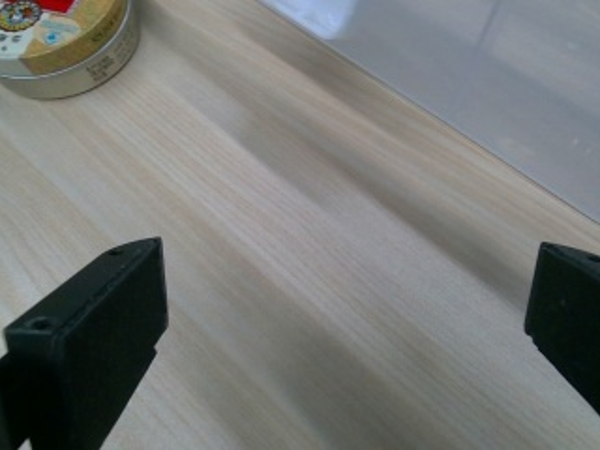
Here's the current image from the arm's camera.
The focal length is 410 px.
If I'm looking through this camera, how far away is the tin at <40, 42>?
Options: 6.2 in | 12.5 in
6.2 in
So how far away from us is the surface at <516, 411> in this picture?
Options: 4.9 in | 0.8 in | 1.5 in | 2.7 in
4.9 in
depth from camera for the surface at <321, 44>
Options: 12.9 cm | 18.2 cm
18.2 cm
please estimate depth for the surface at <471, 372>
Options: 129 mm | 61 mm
129 mm
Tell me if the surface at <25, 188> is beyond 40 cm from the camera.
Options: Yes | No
No
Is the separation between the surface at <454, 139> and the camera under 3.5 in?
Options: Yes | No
No
